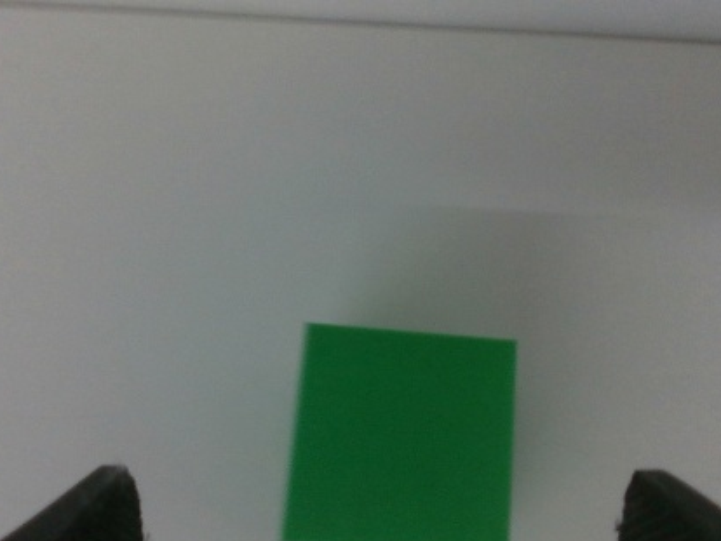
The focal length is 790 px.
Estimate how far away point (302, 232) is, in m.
0.243
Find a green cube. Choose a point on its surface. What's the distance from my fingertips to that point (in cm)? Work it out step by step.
Where the fingertips would meet: pixel (374, 529), depth ≈ 11.9 cm
Green cube: pixel (403, 442), depth ≈ 17.8 cm
Forward = object depth - fingertip depth = 17.8 - 11.9 = 5.9 cm
Right of the fingertips ≈ 1.0 cm
Down from the fingertips ≈ -0.4 cm
Distance = sqrt(forward^2 + right^2 + down^2) = sqrt(5.9^2 + 1.0^2 + (-0.4)^2) = 6.0 cm
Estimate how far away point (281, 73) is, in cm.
25.8
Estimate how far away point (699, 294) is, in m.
0.237
